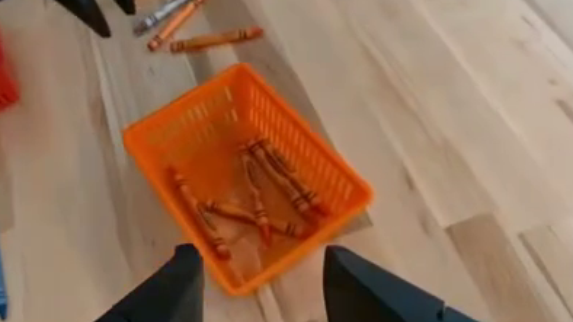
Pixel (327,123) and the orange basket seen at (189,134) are 11.7 centimeters apart.
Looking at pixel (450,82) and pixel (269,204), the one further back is pixel (450,82).
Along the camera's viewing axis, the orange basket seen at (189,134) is 37.6 centimeters out.
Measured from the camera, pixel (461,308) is 32.6 centimeters away.
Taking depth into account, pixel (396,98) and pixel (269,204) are 14.7 centimeters apart.
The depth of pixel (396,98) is 41.9 centimeters.
